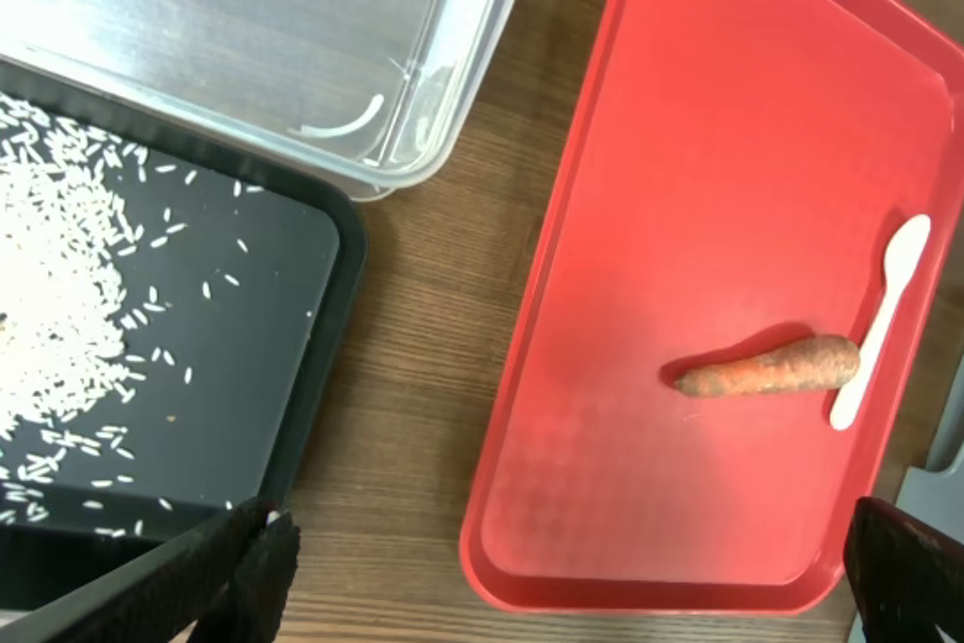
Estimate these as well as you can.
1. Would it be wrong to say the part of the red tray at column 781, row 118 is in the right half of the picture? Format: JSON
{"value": "no"}
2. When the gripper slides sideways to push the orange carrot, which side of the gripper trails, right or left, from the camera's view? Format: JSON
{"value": "left"}
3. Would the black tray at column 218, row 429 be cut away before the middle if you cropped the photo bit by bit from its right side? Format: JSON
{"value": "no"}
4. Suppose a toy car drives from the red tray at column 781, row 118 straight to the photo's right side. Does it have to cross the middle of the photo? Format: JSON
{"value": "no"}
